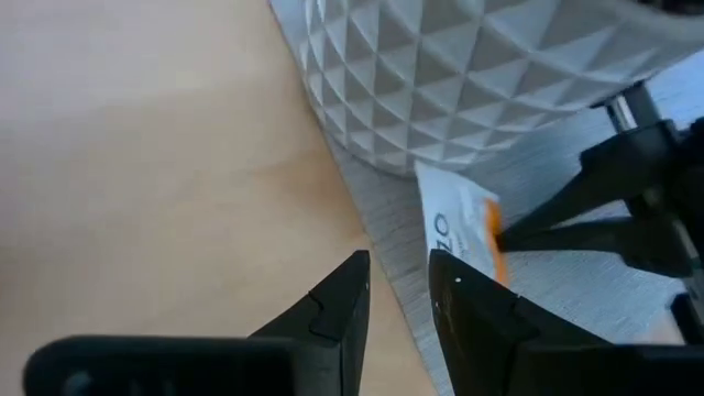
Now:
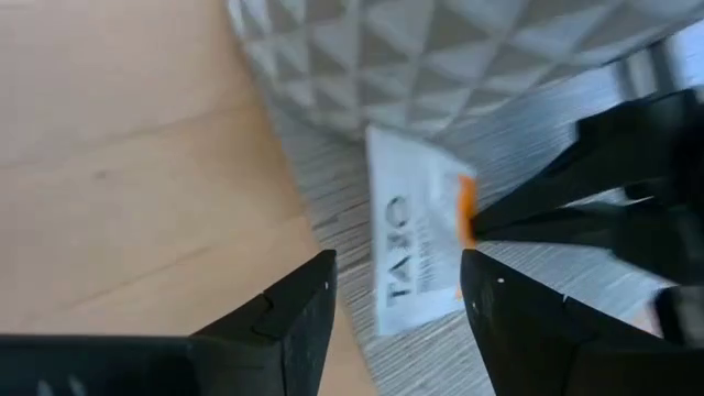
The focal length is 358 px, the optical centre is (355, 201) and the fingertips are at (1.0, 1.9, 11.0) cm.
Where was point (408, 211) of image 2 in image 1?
[448, 226]
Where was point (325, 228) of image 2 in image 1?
[382, 243]
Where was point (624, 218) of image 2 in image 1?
[626, 226]
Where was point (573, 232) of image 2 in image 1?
[583, 239]
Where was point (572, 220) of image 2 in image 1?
[581, 229]
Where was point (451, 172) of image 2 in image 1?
[479, 196]
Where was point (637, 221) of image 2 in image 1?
[635, 227]
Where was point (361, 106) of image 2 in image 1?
[405, 147]
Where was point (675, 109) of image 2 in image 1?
[656, 136]
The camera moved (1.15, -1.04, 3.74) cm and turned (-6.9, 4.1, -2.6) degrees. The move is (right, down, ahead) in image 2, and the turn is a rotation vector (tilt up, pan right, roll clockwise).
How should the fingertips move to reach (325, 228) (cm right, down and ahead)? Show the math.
In image 1: (382, 243)
Lens distortion: small
With the camera's turn undone = (382, 243) rotated by (6.9, -4.1, 2.6) degrees = (355, 200)
Disparity in x = 355 − 325 = 30 px
Pixels from centre = 355 − 355 = 0 px
Depth = (focal length × move right − pixels from centre × move ahead) ÷ disparity = (358 × 1.15 − 0 × 3.74) ÷ 30 = (411.7 − 0) ÷ 30 = 411.7 ÷ 30 = 13.7 cm
Right of the camera = (x − centre x) × depth ÷ focal length = (325 − 355) × 13.7 ÷ 358 = -1.1 cm
Down from the camera = (y − centre y) × depth ÷ focal length = (228 − 201) × 13.7 ÷ 358 = 1.0 cm
From the fingertips = (right, down, depth) − fingertips = (-1.1, 1.0, 13.7) − (1.0, 1.9, 11.0) = (-2.1, -0.9, 2.7) cm
Would closing now pinch that exact spot? no
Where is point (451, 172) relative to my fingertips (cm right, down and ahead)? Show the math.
In image 1: (479, 196)
Lens distortion: small
With the camera's turn undone = (479, 196) rotated by (6.9, -4.1, 2.6) degrees = (453, 158)
Disparity in y = 158 − 172 = -14 px
Pixels from centre = 158 − 201 = -43 px
Depth = (focal length × move down − pixels from centre × move ahead) ÷ disparity = (358 × (-1.04) − (-43) × 3.74) ÷ (-14) = (-372.32 − (-160.82)) ÷ (-14) = -211.5 ÷ (-14) = 15.1 cm
Right of the camera = (x − centre x) × depth ÷ focal length = (451 − 355) × 15.1 ÷ 358 = 4.0 cm
Down from the camera = (y − centre y) × depth ÷ focal length = (172 − 201) × 15.1 ÷ 358 = -1.2 cm
From the fingertips = (right, down, depth) − fingertips = (4.0, -1.2, 15.1) − (1.0, 1.9, 11.0) = (3.0, -3.1, 4.1) cm
Would closing now pinch that exact spot? no
